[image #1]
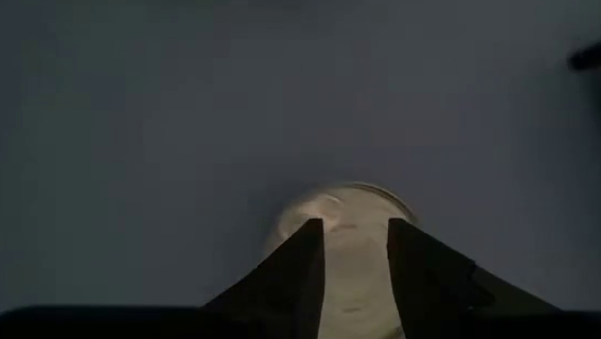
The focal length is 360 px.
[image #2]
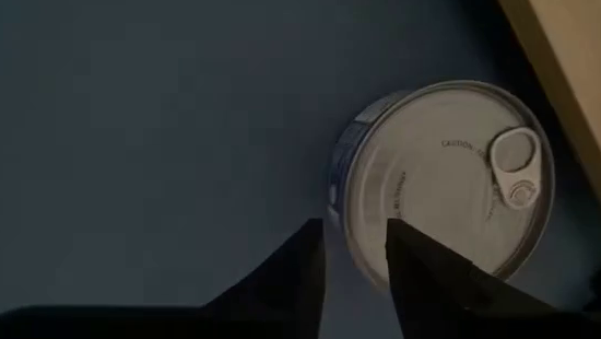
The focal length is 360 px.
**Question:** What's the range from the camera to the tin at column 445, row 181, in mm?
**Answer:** 127 millimeters

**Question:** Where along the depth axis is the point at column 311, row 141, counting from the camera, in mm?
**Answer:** 146 millimeters

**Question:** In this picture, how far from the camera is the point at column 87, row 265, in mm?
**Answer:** 140 millimeters

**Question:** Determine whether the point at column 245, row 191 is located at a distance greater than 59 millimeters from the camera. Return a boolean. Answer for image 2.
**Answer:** true

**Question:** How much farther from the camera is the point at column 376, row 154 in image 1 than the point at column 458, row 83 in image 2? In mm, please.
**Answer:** 92 millimeters

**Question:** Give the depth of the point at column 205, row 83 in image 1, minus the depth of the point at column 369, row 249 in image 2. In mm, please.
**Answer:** 78 millimeters

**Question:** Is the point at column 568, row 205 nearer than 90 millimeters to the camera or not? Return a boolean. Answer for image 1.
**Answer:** false

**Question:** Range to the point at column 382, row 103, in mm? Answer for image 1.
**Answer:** 215 millimeters

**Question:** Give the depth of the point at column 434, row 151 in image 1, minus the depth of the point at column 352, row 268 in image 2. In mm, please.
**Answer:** 60 millimeters

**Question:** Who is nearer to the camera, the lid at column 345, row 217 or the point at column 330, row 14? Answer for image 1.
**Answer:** the lid at column 345, row 217

